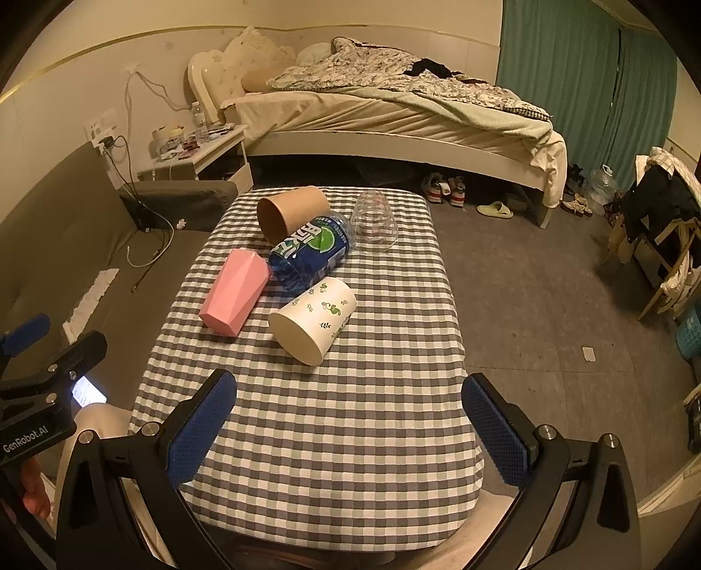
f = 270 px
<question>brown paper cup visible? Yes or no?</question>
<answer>yes</answer>
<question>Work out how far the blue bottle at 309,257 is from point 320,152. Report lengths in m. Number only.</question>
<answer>1.208</answer>
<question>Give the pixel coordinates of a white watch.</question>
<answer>not in view</answer>
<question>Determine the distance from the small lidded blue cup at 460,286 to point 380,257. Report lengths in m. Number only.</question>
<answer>not visible</answer>
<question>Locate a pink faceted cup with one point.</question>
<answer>235,298</answer>
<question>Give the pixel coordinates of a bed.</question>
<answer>394,119</answer>
